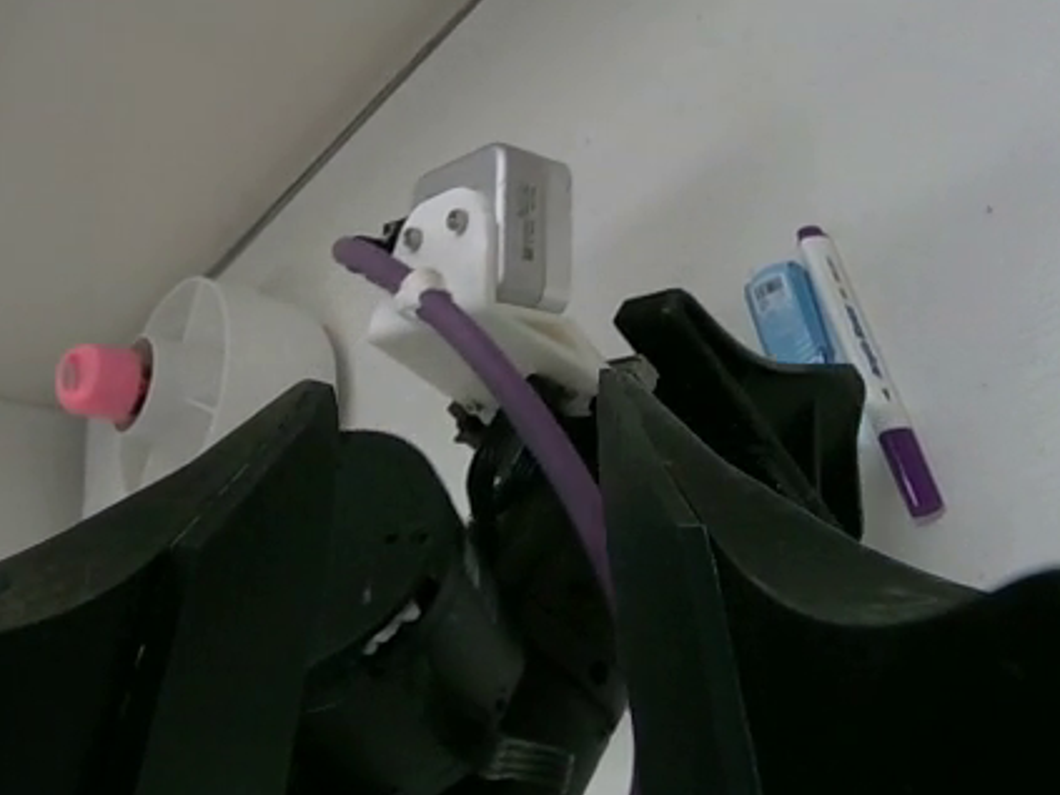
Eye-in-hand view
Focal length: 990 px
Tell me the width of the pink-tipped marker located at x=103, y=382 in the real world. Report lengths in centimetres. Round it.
5 centimetres
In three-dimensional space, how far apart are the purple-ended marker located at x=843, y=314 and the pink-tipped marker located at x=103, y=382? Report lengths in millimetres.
418 millimetres
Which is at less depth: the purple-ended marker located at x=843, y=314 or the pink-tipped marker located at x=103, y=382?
the purple-ended marker
